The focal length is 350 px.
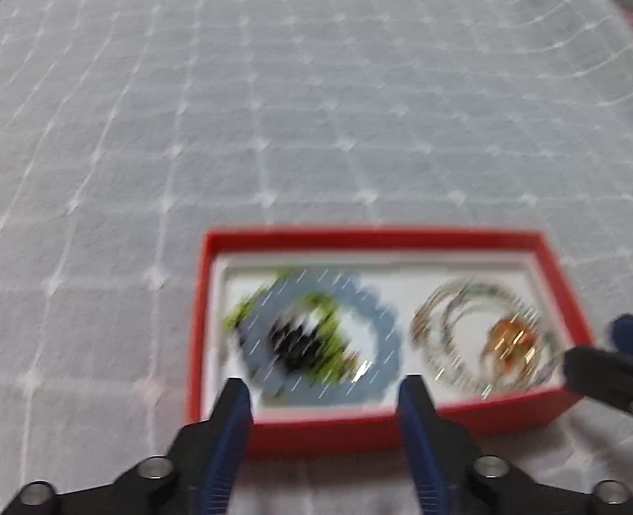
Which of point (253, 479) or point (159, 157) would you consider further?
point (159, 157)

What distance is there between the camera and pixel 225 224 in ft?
0.916

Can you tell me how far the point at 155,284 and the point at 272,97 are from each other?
25.6 cm

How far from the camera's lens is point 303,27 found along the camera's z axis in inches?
21.49

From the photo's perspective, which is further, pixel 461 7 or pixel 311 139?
pixel 461 7

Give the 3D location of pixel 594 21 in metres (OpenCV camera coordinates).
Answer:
(0.491, -0.428, 0.513)

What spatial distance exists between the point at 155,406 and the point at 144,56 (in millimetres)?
473

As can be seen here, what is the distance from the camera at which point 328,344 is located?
0.180 meters

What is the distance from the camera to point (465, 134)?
1.295ft

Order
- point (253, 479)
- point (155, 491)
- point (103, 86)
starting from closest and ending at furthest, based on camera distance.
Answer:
point (155, 491)
point (253, 479)
point (103, 86)

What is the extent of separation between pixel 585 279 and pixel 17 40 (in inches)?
33.33

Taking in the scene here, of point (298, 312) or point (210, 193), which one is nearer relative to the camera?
point (298, 312)

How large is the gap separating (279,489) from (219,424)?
0.346ft

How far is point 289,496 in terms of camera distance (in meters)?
0.169

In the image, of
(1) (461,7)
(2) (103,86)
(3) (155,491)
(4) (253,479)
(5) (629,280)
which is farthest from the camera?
(1) (461,7)

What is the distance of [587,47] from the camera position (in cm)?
52.7

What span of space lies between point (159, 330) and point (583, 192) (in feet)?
1.307

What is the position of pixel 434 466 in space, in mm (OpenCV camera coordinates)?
(25, 44, 76)

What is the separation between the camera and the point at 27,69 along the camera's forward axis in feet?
1.472

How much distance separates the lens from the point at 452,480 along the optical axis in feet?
0.233

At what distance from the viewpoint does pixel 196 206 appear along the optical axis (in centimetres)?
28.8

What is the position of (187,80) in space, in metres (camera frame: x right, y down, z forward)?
(-0.150, -0.205, 0.425)

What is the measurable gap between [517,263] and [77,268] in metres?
0.278
